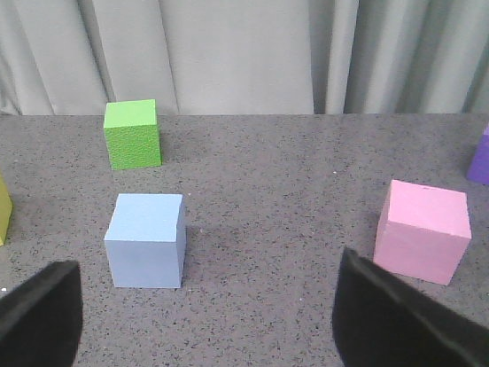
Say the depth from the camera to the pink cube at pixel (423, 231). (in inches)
about 14.1 inches
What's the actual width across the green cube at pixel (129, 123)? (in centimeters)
about 6.2 centimeters
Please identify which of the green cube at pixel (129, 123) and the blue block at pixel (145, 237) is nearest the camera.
the blue block
